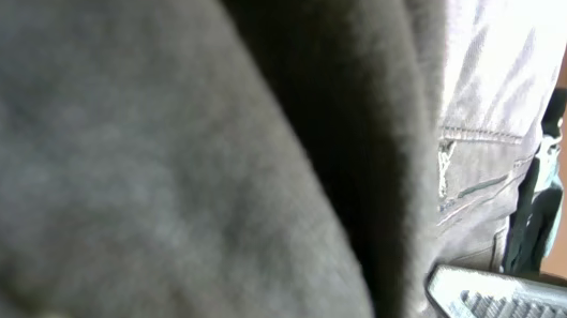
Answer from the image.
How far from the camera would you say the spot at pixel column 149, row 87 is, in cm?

Roughly 6.3 centimeters

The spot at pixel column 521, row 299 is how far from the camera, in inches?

Roughly 5.9 inches

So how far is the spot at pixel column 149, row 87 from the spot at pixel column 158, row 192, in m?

Roughly 0.020 meters

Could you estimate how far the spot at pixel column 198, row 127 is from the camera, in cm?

Roughly 6.9 centimeters

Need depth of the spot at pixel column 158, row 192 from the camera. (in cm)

Roughly 6.8 centimeters

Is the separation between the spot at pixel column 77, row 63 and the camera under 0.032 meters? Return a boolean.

False

